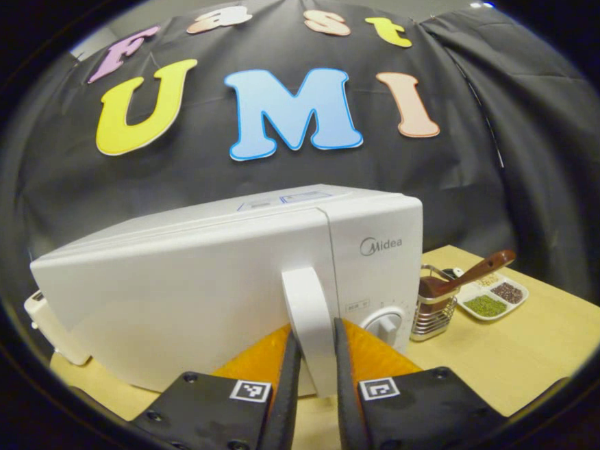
### Where along the depth axis is the door handle located at (309, 323), counting from the camera? (Unit: millimetres) A rough figure will do. Spell it out.
one hundred five millimetres

### How far back is the metal holder located at (434, 311) relative to the microwave oven located at (232, 275), as seen by the camera? (Unit: millimetres) A rough figure will do. Spell it out.
one hundred twenty-one millimetres

### Which one is deeper in the image, the spot at pixel (356, 285) or the spoon located at (471, 275)?
the spoon located at (471, 275)

### Need to know the nearer one: the spot at pixel (470, 124) or the spot at pixel (148, 173).
the spot at pixel (148, 173)

